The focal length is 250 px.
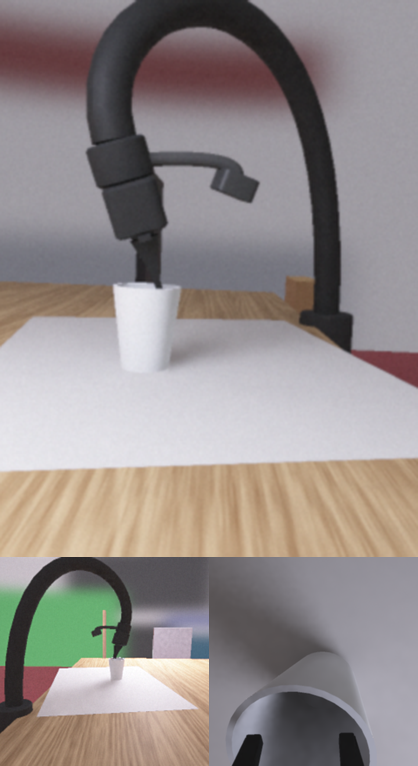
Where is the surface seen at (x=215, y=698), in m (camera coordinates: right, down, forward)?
(-0.082, 0.031, 0.216)

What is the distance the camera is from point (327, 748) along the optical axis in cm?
15.8

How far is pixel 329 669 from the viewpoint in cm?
13.8

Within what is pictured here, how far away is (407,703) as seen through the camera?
18.8 cm

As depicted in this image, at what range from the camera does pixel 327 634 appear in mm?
182

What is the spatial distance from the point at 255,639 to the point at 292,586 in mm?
49

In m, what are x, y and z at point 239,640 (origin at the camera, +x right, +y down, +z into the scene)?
(-0.056, -0.016, 0.195)

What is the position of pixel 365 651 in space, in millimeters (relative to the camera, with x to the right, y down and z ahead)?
(38, -7, 181)

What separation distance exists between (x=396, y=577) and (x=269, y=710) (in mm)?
117

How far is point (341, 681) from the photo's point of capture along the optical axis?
128 mm

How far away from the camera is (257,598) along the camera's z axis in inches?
7.18

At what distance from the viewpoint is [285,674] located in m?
0.129

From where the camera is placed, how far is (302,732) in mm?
171

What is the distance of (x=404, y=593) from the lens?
6.46 inches
